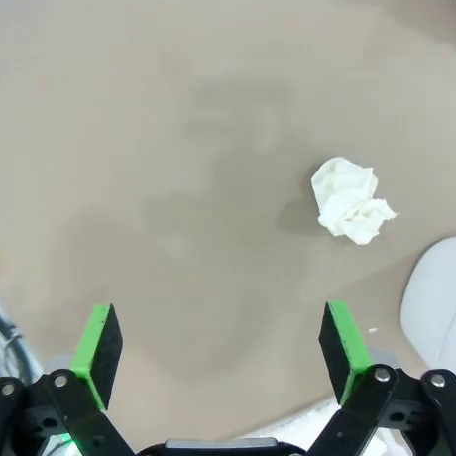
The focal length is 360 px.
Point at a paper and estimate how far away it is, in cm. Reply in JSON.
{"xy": [343, 185], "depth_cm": 29.7}
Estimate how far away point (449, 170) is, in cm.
32.0
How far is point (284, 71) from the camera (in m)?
0.295
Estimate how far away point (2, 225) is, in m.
0.317
